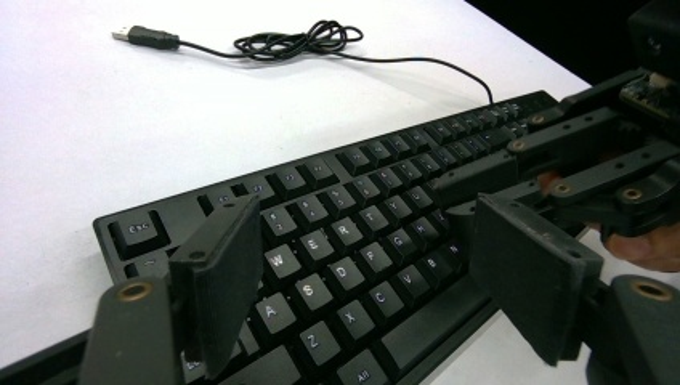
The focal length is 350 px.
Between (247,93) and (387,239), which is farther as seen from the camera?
(247,93)

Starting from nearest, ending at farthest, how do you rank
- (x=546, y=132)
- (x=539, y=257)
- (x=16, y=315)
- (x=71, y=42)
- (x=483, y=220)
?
(x=539, y=257)
(x=483, y=220)
(x=16, y=315)
(x=546, y=132)
(x=71, y=42)

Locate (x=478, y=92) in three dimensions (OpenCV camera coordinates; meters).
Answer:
(0.150, -0.109, 0.376)

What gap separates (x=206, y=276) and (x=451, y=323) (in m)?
0.134

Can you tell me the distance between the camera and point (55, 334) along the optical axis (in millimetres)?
132

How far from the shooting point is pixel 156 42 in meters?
0.264

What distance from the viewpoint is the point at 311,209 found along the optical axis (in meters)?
0.179

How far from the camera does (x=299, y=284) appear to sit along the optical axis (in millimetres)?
152

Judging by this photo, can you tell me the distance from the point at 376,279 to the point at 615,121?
0.134m

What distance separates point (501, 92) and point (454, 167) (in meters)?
0.206

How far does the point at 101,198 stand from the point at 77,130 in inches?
2.10

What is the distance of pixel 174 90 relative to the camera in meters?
0.243

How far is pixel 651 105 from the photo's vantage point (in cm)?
14.8

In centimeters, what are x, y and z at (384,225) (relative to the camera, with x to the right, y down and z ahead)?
(2.4, 1.7, 18.7)

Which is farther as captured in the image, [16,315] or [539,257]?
[16,315]

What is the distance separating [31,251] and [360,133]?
20.5 cm

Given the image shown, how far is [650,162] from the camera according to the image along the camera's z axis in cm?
13.7

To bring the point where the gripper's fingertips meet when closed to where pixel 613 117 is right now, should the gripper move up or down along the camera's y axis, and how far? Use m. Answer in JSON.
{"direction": "up", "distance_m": 0.042}

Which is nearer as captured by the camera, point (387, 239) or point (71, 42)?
point (387, 239)

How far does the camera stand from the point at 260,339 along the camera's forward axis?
138 mm

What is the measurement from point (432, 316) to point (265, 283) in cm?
7.9

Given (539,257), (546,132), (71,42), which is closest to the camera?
(539,257)

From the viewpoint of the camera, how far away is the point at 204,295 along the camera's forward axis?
67 mm

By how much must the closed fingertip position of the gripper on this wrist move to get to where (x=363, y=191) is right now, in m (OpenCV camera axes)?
(0.004, -0.008, 0.084)

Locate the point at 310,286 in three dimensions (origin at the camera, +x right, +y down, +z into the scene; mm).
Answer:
(-13, 41, 153)

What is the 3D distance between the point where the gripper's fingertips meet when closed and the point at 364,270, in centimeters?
6.4

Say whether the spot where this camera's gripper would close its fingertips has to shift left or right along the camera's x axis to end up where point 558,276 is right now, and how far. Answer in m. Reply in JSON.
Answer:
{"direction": "right", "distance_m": 0.033}
